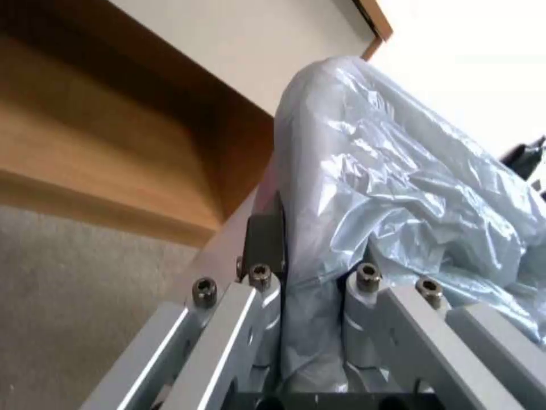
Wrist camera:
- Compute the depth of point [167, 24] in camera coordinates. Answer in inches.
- It's 10.9 inches away.
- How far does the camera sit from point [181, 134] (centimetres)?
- Its depth is about 58.6 centimetres.
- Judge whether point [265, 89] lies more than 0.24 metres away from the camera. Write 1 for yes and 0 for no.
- 1
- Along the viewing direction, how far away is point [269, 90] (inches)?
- Somewhere near 14.3 inches.
